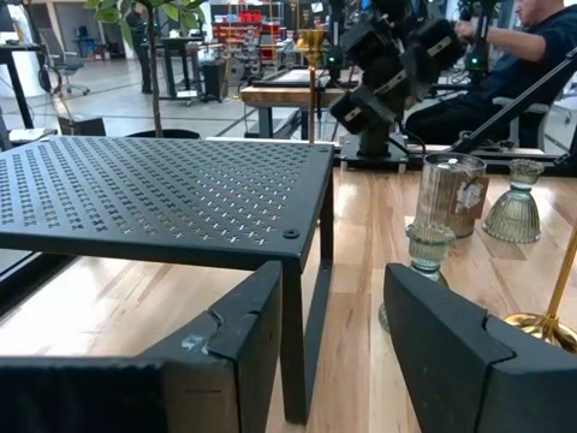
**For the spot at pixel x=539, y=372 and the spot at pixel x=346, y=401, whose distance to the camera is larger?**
Probably the spot at pixel x=346, y=401.

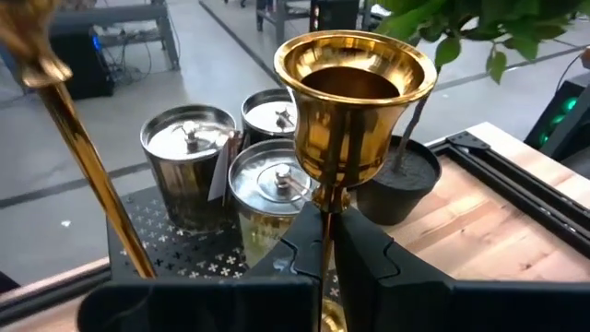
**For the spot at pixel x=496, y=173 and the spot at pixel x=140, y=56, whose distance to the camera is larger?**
Probably the spot at pixel x=140, y=56.

